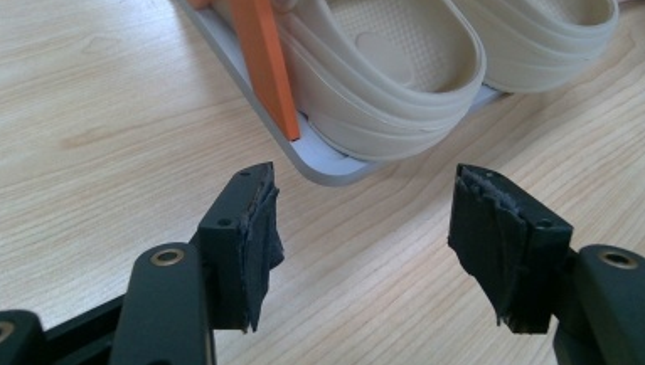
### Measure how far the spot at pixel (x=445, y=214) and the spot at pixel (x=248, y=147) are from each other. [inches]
Roughly 4.6 inches.

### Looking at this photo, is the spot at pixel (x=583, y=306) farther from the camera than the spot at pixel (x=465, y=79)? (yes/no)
No.

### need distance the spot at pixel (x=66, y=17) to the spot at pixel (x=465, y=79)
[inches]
Roughly 9.0 inches.

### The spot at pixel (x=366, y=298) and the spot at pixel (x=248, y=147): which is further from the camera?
The spot at pixel (x=248, y=147).

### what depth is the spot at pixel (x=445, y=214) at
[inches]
Roughly 8.0 inches.

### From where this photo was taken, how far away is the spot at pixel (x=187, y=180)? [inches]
Roughly 7.3 inches.

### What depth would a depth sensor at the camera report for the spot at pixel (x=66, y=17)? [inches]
Roughly 8.6 inches.

